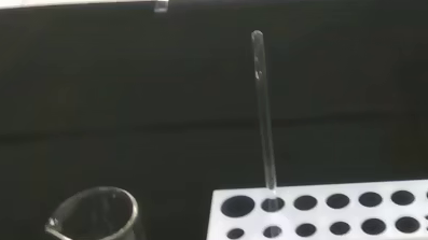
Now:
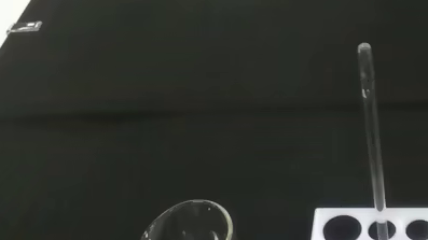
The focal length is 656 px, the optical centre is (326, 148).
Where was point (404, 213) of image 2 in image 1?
[292, 190]
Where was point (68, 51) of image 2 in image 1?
out of view
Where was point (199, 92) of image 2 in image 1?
[97, 114]
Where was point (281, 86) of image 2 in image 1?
[177, 109]
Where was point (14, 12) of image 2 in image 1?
out of view
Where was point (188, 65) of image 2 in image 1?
[85, 92]
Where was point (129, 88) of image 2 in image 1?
[27, 113]
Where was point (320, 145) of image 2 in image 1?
[215, 156]
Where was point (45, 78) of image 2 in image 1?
out of view
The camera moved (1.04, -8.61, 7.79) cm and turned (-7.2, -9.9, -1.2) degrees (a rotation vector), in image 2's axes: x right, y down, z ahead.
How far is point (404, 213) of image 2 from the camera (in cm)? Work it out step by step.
In image 1: (292, 190)
Lens distortion: small
Without the rotation = (292, 190) rotated by (7.2, 9.9, 1.2) degrees = (406, 108)
Parallax in y = 108 - 213 = -105 px
Pixels from centre = 108 - 148 = -40 px
Depth = (focal length * move down - pixels from centre * move ahead) / parallax = (656 * (-8.61) - (-40) * 7.79) / (-105) = (-5648.16 - (-311.6)) / (-105) = -5336.56 / (-105) = 50.8 cm
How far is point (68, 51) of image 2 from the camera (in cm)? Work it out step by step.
In image 1: out of view, so can't triangulate
Depth ~ 85.8 cm
